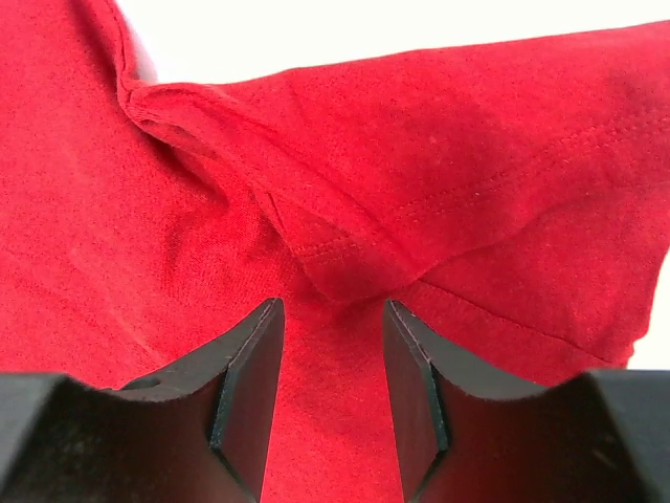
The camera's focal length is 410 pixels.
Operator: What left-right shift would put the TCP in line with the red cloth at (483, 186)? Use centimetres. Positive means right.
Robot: +5.2
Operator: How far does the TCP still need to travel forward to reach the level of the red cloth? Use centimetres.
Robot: 2.8
